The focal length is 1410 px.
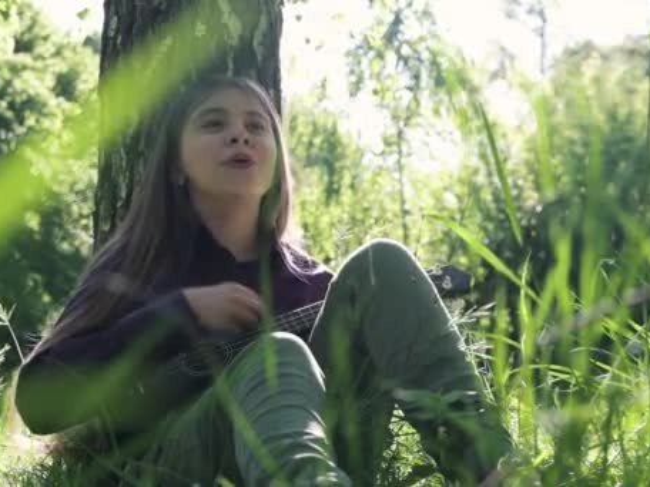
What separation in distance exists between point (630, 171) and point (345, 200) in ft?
70.6

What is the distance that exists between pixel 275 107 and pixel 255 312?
1.22 metres

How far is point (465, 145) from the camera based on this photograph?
6.60 ft

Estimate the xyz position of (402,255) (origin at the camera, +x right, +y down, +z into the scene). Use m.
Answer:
(0.14, 0.02, 2.63)

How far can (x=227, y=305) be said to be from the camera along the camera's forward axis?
280cm

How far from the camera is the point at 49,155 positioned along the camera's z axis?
2139cm

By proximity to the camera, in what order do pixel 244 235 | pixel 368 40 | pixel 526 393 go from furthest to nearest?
1. pixel 368 40
2. pixel 244 235
3. pixel 526 393

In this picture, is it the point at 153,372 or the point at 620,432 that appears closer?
the point at 620,432

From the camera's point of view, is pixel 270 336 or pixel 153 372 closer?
pixel 270 336

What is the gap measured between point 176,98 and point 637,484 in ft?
7.26

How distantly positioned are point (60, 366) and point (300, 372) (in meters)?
0.69

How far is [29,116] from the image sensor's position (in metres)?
21.8

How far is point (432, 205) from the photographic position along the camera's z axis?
23.7 m

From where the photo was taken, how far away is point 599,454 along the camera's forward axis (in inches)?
75.6

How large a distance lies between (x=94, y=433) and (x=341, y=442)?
656 mm

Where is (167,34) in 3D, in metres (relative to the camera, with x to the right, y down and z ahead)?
(-0.44, -0.58, 3.93)

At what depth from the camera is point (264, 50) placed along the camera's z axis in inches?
156

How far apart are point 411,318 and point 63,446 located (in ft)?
2.79

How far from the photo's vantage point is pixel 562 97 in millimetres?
1879

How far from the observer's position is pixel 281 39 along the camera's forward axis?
408 cm

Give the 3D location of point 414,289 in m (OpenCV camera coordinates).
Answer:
(0.16, 0.08, 2.58)

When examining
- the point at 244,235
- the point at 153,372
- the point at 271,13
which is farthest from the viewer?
the point at 271,13
